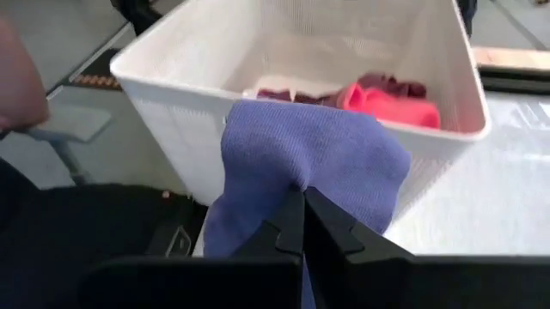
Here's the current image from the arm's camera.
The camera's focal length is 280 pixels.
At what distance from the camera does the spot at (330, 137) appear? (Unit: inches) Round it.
around 4 in
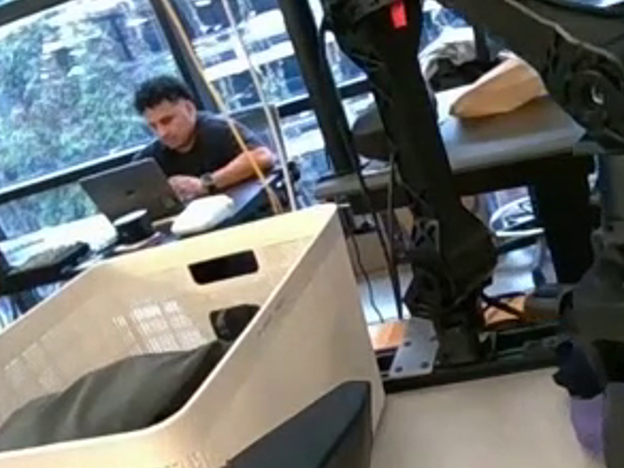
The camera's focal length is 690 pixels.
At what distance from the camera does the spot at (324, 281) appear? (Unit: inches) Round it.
around 24 in
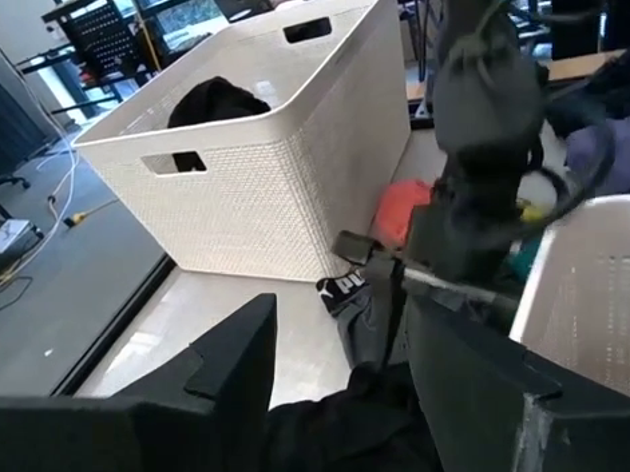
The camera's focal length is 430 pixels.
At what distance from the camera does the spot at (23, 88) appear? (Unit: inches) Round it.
around 159 in
